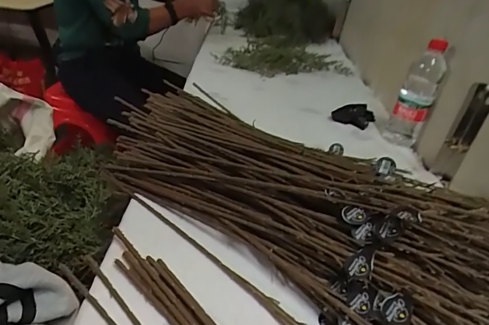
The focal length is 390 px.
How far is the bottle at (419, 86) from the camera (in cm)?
80.5
